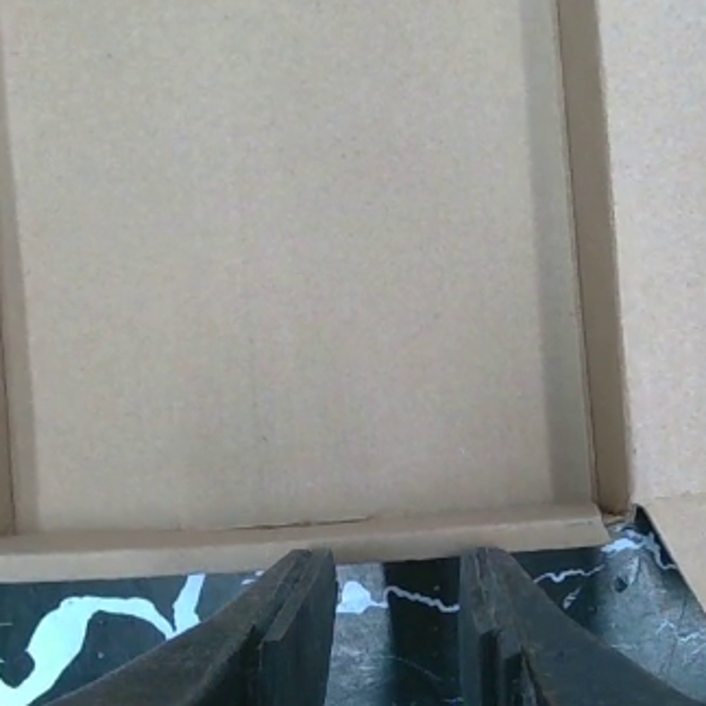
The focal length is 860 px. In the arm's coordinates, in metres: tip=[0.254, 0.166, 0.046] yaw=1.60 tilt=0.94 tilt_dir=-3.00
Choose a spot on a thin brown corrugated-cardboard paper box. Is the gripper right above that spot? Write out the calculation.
Thin brown corrugated-cardboard paper box: pixel (386, 249)
Going straight down, the gripper lands at: (395, 564)
Error right in the image ≈ -0.006 m
Error up in the image ≈ 0.064 m
Image right, in the arm's axes = (cos(yaw), sin(yaw)) = (cos(1.60), sin(1.60)) = (-0.029, 1.000)
Image up, in the arm's axes = (-sin(yaw), cos(yaw)) = (-1.000, -0.029)
Move = error right * image right + error up * image up = -0.006 * (-0.029, 1.000) + 0.064 * (-1.000, -0.029) = (-0.064, -0.008) m
New position = tip + move = (0.254, 0.166) + (-0.064, -0.008) = (0.190, 0.158) m
Length of the move = sqrt((-0.064)^2 + (-0.008)^2) = 0.064 m
Lined up (within 0.02 m)? 0.064 >= 0.02, so no
